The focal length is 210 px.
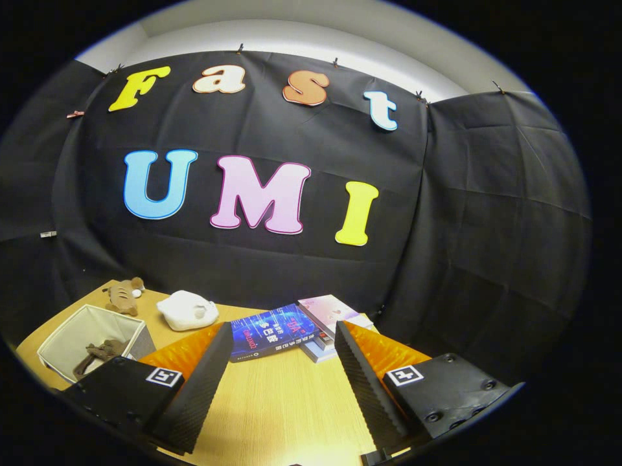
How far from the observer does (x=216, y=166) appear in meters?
0.735

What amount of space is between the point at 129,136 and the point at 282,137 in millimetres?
722

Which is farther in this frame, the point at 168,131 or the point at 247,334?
the point at 168,131

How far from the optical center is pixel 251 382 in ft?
1.258

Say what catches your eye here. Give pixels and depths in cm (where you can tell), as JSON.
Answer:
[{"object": "plush toy", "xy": [125, 294], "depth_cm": 52.7}, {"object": "wooden table", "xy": [282, 402]}, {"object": "open fabric box", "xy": [89, 336]}]

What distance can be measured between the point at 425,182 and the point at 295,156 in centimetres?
66.3

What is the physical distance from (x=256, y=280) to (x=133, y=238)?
0.610 m

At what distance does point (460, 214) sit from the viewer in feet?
2.512

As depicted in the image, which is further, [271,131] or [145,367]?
[271,131]

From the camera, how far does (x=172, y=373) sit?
0.187 ft

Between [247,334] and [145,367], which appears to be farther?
[247,334]

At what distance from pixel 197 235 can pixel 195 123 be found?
0.551 m

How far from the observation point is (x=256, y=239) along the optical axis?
830mm

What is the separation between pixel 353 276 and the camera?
38.56 inches

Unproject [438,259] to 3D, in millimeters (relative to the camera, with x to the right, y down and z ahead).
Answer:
(597, 130, 853)

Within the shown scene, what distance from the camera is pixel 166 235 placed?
0.737 m

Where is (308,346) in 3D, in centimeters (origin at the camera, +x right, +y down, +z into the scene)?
(0.2, 37.9, 53.8)

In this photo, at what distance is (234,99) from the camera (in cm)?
68.8
